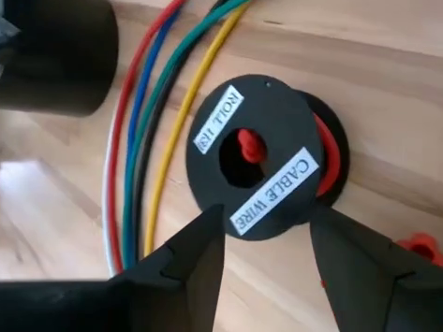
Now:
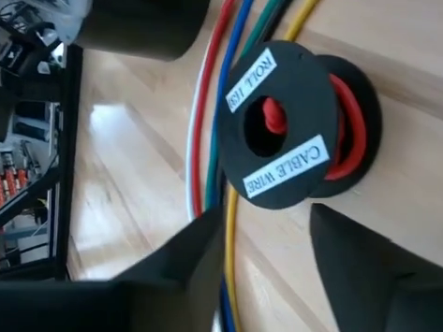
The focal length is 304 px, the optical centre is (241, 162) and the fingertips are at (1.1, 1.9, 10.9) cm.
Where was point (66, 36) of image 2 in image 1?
out of view
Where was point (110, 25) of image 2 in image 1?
[20, 87]
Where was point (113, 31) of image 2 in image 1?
[23, 93]
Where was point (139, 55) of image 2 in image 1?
[51, 113]
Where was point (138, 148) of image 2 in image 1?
[52, 201]
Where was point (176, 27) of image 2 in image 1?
[88, 87]
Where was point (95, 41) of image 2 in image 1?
[3, 102]
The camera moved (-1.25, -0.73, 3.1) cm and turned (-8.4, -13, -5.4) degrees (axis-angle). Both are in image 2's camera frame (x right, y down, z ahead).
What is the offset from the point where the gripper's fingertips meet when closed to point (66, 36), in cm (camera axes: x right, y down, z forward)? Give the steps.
Match in image 1: out of view, so can't triangulate
Depth by eye: about 19.1 cm
Right of the camera = (x - centre x) * depth / focal length = (66 - 241) * 19.1 / 304 = -11.0 cm
Down from the camera = (y - centre y) * depth / focal length = (36 - 162) * 19.1 / 304 = -7.9 cm
From the fingertips = (right, down, depth) - fingertips = (-11.0, -7.9, 19.1) - (1.1, 1.9, 10.9) = (-12.1, -9.8, 8.2) cm
Is that point where the fingertips would close? no
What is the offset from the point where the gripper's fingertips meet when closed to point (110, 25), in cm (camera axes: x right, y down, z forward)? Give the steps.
Match in image 1: (20, 87)
Lens distortion: small
Corrected for the turn = (20, 87) rotated by (8.4, 13, 5.4) degrees = (113, 34)
Parallax in y = 34 - 25 = 9 px, too small to triangulate
Depth by eye: about 17.5 cm
Right of the camera = (x - centre x) * depth / focal length = (110 - 241) * 17.5 / 304 = -7.5 cm
Down from the camera = (y - centre y) * depth / focal length = (25 - 162) * 17.5 / 304 = -7.9 cm
From the fingertips = (right, down, depth) - fingertips = (-7.5, -7.9, 17.5) - (1.1, 1.9, 10.9) = (-8.6, -9.8, 6.6) cm
Is that point where the fingertips would close? no
